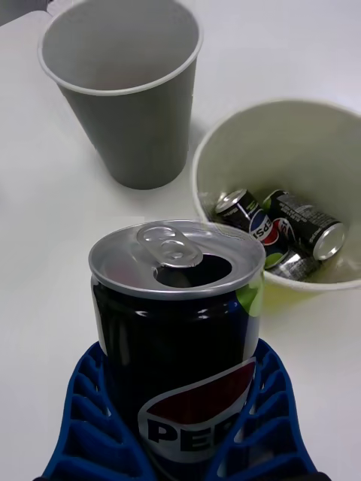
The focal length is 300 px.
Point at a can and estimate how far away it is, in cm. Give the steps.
Pixel: (242, 209)
Endpoints: (226, 196), (283, 257)
Apparent span = √((283 − 226)² + (257 − 196)²) = 83 px
Physical span ≈ 10.8 cm
Depth = focal length × physical span ÷ apparent span = 300 × 10.8 ÷ 83 = 39.0 cm
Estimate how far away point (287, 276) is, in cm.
38.5
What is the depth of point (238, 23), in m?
0.714
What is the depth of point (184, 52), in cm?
41.4
